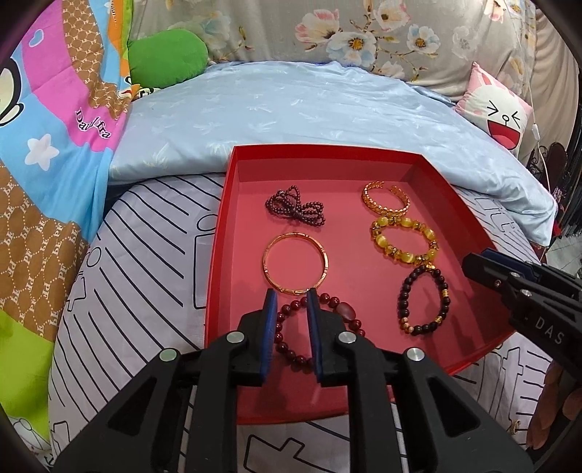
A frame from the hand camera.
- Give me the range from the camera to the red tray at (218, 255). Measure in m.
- 0.142 m.
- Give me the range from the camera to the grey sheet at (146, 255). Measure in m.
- 0.183 m.
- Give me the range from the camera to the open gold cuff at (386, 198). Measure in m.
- 0.250 m.
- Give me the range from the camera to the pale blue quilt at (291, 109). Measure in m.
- 0.347 m.
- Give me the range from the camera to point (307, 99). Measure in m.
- 0.398 m.
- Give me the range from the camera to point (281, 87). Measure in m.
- 0.460 m.
